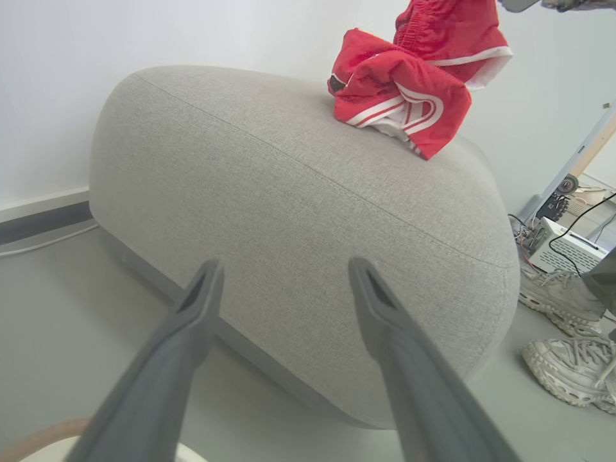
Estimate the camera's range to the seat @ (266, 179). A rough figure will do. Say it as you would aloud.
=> Thirty-two centimetres
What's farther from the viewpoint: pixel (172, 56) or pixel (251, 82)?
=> Pixel (172, 56)
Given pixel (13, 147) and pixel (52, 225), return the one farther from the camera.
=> Pixel (52, 225)
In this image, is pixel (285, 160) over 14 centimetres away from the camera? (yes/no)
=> Yes
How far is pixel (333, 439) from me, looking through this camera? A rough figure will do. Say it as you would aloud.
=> Forty-four centimetres
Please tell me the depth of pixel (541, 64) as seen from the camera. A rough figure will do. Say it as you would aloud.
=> One hundred twenty-four centimetres
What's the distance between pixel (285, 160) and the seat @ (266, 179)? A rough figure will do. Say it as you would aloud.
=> Three centimetres
